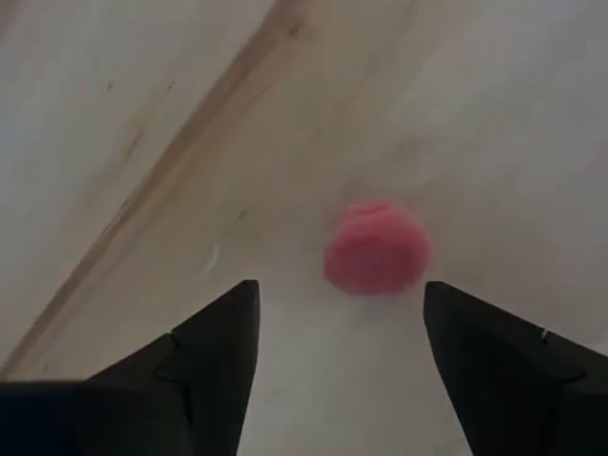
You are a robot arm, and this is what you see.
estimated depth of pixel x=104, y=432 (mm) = 39
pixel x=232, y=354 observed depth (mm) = 80
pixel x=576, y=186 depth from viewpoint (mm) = 122
